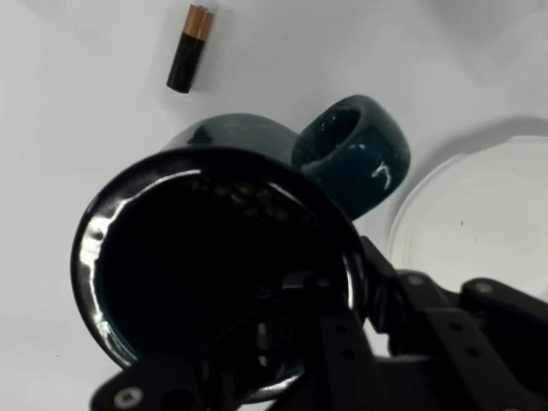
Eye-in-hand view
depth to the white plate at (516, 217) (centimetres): 28
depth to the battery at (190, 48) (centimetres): 24
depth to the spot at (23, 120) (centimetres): 27
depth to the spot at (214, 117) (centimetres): 23
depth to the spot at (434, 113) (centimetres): 26
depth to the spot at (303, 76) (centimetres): 25
